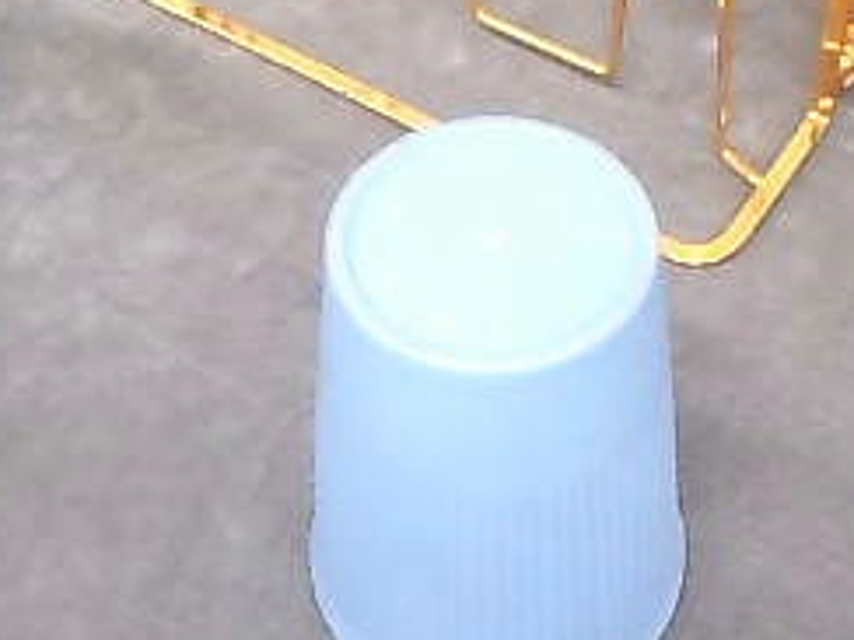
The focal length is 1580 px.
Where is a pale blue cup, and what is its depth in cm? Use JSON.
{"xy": [495, 561], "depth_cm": 28.6}
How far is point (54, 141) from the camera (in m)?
0.427
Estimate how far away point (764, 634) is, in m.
0.335
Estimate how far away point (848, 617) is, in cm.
33.7
